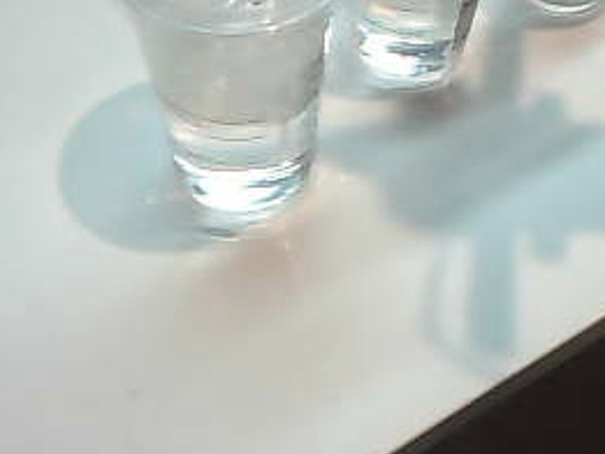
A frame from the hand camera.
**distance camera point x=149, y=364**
18.7 inches

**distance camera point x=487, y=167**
20.9 inches

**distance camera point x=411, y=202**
20.5 inches

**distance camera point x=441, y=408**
18.2 inches

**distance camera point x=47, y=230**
20.2 inches

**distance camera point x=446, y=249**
19.9 inches

